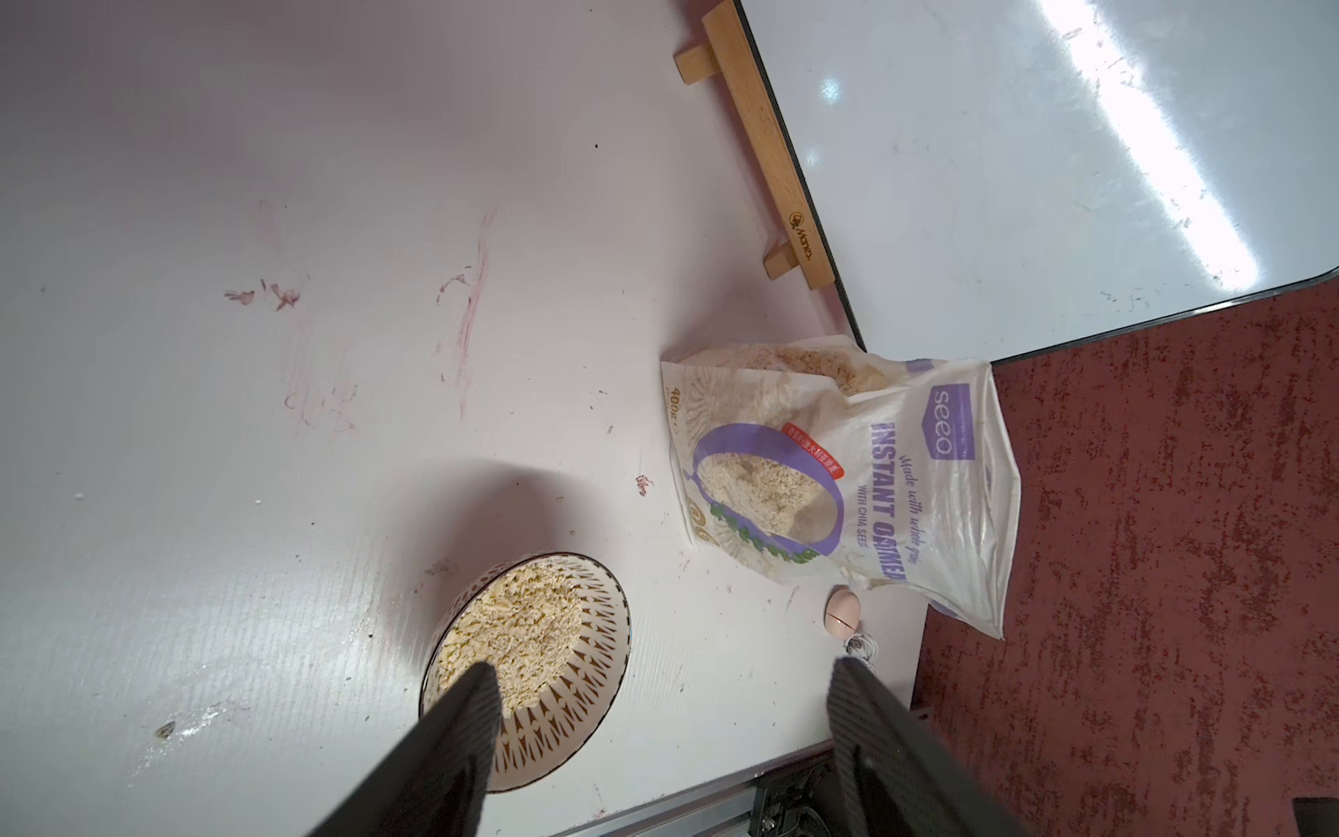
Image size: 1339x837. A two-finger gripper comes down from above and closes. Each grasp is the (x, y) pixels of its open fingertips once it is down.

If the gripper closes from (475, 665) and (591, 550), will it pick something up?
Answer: Yes

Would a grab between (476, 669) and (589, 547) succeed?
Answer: Yes

